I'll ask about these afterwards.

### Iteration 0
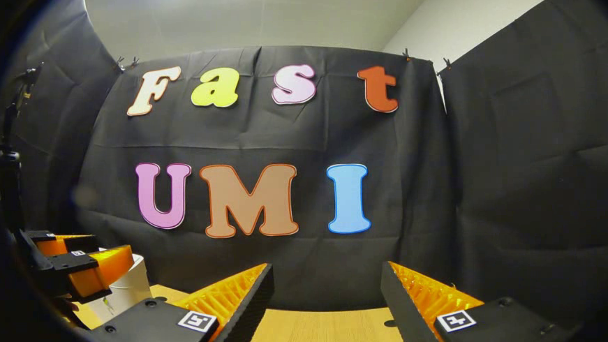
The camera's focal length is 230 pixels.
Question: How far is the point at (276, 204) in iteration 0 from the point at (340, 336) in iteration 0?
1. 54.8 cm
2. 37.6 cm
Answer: 1


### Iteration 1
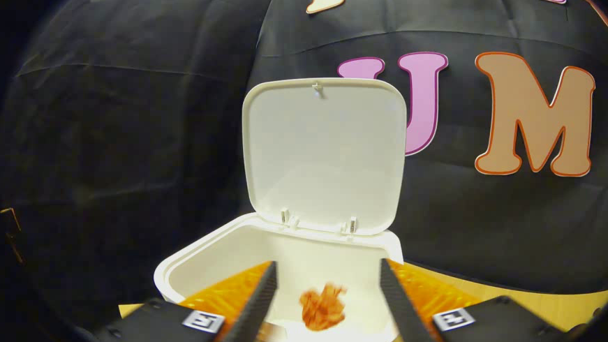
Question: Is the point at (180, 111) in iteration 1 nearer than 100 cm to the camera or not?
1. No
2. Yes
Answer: 2

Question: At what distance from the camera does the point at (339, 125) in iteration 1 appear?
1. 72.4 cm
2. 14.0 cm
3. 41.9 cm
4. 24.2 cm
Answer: 4

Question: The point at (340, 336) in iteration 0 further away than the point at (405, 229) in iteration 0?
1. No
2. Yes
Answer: 1

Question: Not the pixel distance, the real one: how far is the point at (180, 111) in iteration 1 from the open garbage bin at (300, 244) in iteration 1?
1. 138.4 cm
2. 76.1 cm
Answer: 2

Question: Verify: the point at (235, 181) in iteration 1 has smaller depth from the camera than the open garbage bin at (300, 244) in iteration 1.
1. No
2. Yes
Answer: 1

